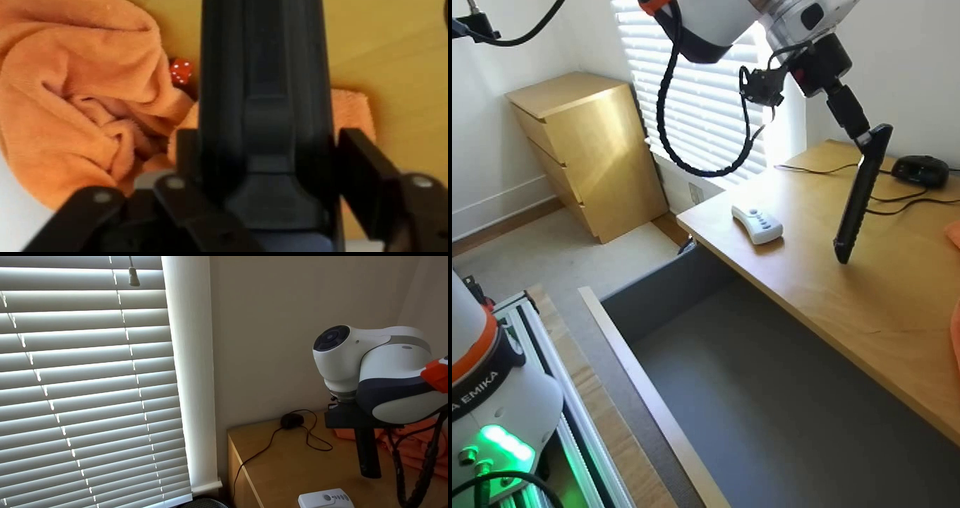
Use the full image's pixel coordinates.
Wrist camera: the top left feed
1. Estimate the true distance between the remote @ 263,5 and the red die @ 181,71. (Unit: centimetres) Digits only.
24.9
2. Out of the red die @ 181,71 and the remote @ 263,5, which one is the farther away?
red die
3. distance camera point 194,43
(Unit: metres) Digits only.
0.386
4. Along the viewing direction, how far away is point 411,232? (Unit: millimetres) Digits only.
101
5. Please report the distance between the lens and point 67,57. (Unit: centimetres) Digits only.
39.2
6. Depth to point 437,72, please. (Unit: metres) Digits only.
0.330
